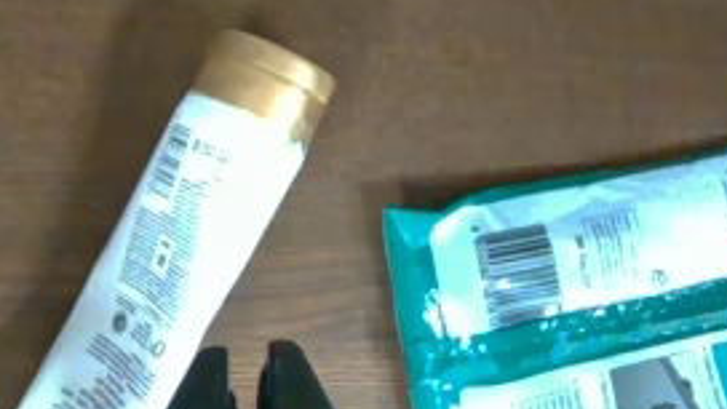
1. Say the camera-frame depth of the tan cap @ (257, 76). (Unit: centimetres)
29.6 cm
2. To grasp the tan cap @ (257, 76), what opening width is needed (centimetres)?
2.4 cm
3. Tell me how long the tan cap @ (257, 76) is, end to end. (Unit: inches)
1.7 in
